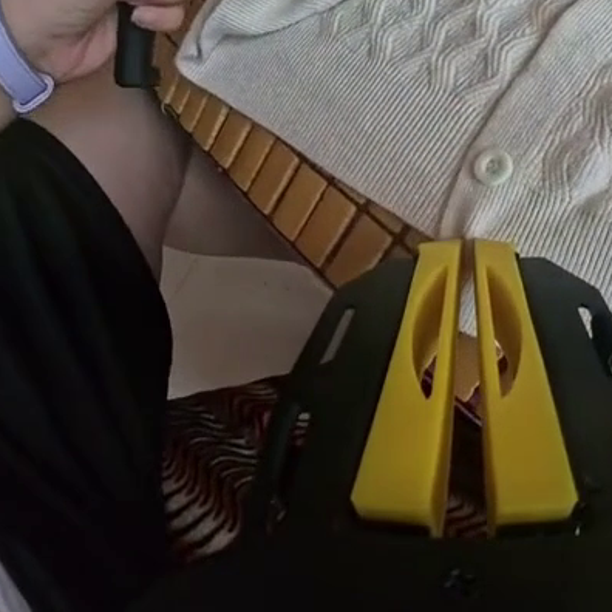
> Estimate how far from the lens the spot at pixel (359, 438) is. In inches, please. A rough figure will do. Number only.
3
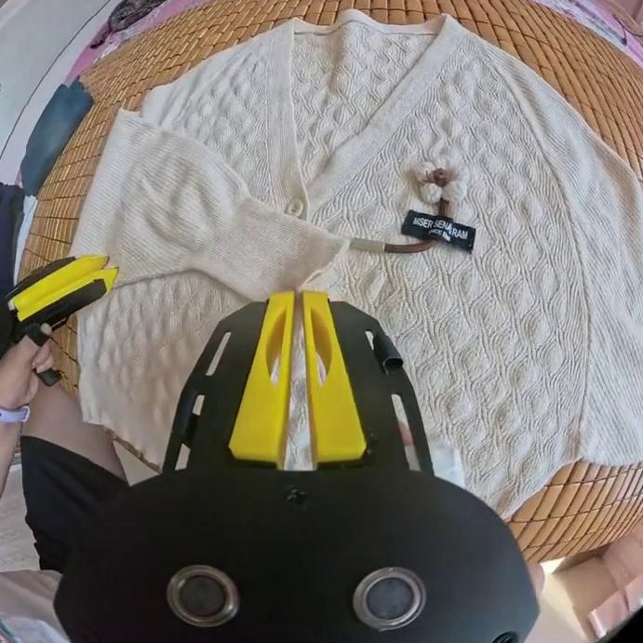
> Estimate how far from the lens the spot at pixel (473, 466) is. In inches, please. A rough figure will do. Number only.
7
